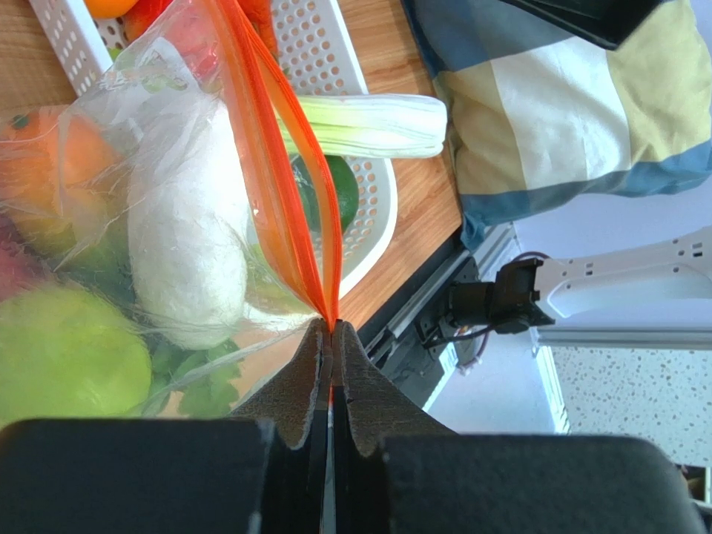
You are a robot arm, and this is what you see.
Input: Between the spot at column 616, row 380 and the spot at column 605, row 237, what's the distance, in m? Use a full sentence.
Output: The spot at column 616, row 380 and the spot at column 605, row 237 sit about 1.903m from each other.
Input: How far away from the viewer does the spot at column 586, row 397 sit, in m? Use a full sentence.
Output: From the viewpoint of this photo, the spot at column 586, row 397 is 2.564m away.
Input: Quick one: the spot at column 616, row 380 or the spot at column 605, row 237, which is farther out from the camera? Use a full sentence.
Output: Measured from the camera, the farther of the spot at column 605, row 237 and the spot at column 616, row 380 is the spot at column 616, row 380.
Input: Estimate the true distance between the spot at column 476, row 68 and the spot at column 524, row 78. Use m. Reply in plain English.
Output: Straight-line distance, the spot at column 476, row 68 to the spot at column 524, row 78: 0.065m.
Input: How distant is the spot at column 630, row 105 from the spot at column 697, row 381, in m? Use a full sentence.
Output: A straight line from the spot at column 697, row 381 to the spot at column 630, row 105 would be 2.107m long.
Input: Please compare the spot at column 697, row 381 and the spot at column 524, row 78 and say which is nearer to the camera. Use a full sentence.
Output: Of the spot at column 697, row 381 and the spot at column 524, row 78, nearest the camera position is the spot at column 524, row 78.
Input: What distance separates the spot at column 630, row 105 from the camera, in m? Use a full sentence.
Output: From where the picture was taken, the spot at column 630, row 105 is about 0.635m away.
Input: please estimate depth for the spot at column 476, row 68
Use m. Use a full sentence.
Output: Looking through the camera, the spot at column 476, row 68 is about 0.662m away.
